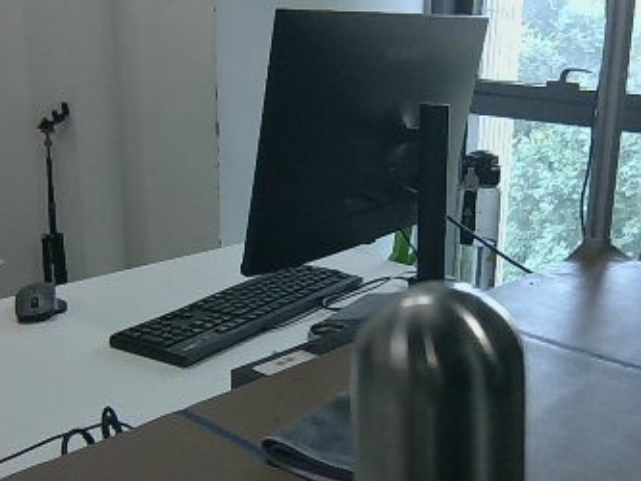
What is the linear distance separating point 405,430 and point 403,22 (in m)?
1.150

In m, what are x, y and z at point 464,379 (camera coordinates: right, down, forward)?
(0.016, 0.015, 0.096)

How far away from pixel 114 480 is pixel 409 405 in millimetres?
645

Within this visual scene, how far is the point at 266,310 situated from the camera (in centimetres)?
135.0

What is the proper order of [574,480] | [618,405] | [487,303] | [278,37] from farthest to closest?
[278,37] → [618,405] → [574,480] → [487,303]

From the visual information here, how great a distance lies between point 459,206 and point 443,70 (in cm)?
21.3

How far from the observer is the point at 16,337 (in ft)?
4.218

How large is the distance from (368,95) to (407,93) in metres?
0.094

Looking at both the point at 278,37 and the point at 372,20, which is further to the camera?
the point at 372,20

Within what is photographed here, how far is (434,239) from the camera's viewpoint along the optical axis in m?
1.255

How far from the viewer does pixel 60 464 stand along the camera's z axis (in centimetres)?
72.0

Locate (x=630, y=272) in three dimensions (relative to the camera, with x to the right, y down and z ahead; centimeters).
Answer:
(44.6, 4.5, 126.4)

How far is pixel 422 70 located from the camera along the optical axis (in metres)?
1.263

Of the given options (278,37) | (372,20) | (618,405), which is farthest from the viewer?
(372,20)

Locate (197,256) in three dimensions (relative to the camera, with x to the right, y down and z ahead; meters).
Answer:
(-0.228, 0.031, 1.681)

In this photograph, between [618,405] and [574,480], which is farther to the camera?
[618,405]

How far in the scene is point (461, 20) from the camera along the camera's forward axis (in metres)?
1.335

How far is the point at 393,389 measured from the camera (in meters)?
0.098

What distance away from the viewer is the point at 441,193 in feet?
4.056

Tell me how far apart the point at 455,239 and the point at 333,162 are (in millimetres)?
318

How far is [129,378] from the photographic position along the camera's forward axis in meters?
1.143

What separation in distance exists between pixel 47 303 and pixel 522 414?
52.91 inches
